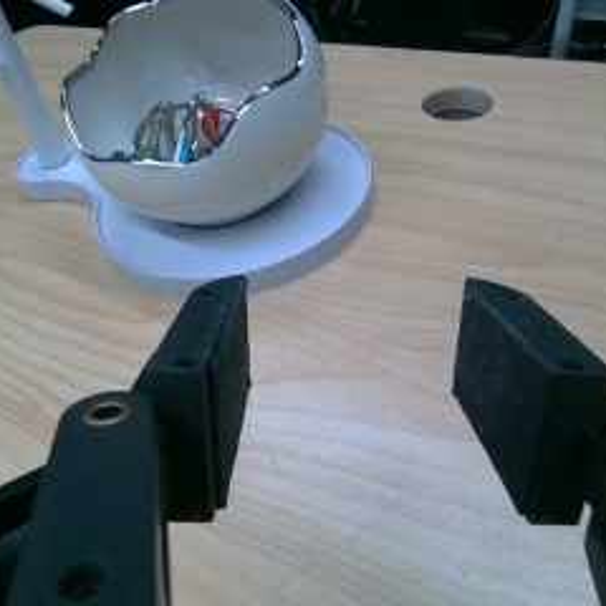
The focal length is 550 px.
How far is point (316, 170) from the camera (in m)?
0.329
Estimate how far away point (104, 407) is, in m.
0.072
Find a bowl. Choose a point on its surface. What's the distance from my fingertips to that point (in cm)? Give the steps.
Where the fingertips would meet: pixel (352, 345), depth ≈ 11.2 cm
Bowl: pixel (198, 97), depth ≈ 32.6 cm
Ahead = object depth − fingertip depth = 32.6 − 11.2 = 21.4 cm
Right of the fingertips ≈ -7.5 cm
Down from the fingertips ≈ -13.2 cm
Straight-line distance = √(ahead² + right² + down²) = √(21.4² + (-7.5)² + (-13.2)²) = 26.2 cm
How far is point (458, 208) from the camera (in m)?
0.308
